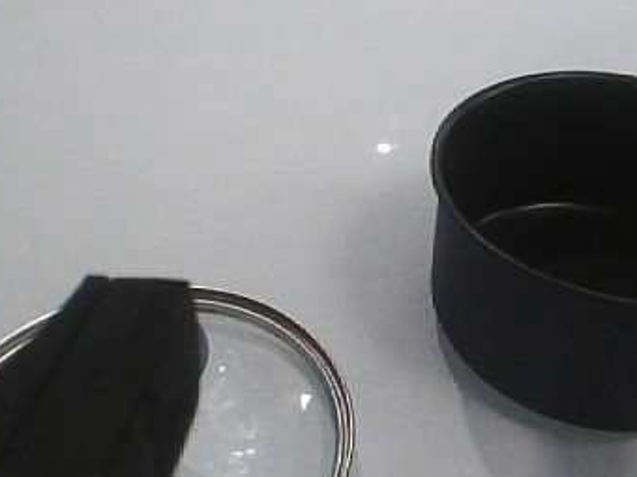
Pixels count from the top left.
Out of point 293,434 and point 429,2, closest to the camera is point 293,434.
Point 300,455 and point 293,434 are 10 mm apart.
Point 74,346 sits 102 mm from the camera.
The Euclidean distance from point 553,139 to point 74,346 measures 405 mm.
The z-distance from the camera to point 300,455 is 396 mm.
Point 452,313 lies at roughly 420 mm from the camera.
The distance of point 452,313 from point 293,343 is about 75 mm.
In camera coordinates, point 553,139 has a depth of 474 mm.
